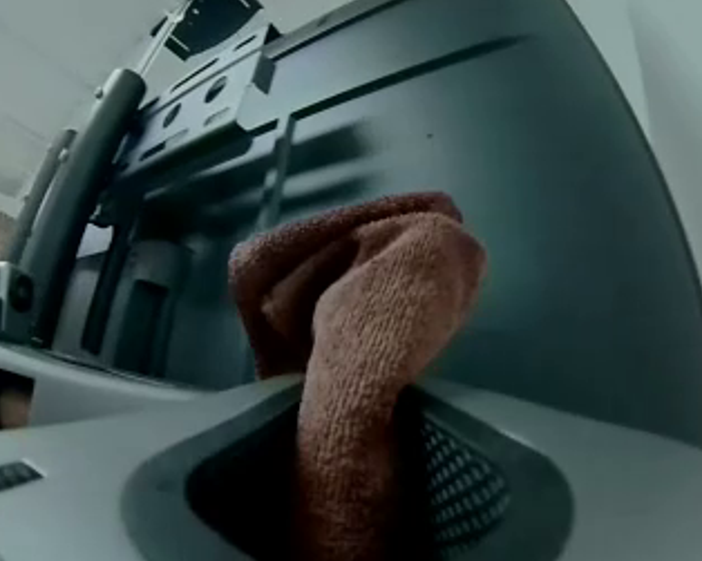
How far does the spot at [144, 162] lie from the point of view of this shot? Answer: 26.4 cm
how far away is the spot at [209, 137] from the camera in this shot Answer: 21.8 cm
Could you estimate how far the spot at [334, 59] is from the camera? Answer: 31.5 cm
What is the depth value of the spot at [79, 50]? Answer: 155.3 cm
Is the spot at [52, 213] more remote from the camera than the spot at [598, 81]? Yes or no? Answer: Yes
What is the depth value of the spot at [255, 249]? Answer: 12.0 cm
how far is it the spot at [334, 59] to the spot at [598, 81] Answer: 26.4 cm
